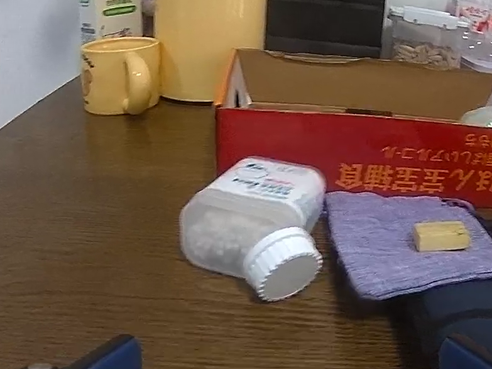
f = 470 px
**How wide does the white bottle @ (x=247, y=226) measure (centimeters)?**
7.2

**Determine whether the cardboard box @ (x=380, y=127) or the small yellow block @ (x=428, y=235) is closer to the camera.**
small yellow block

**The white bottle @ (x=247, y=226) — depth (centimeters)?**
24.9

